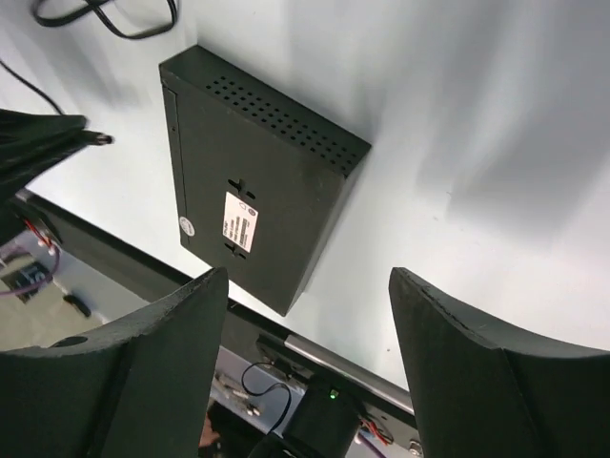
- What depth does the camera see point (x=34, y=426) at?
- About 42 millimeters.
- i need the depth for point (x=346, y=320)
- Its depth is about 283 millimeters.
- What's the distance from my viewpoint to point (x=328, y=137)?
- It's 163 millimeters away.
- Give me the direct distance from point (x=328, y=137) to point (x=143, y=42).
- 123 millimeters or so.
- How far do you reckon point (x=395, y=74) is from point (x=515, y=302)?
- Around 123 millimeters, point to point.
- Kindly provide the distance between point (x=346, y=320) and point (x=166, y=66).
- ~205 millimeters
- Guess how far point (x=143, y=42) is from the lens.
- It's 201 millimeters away.
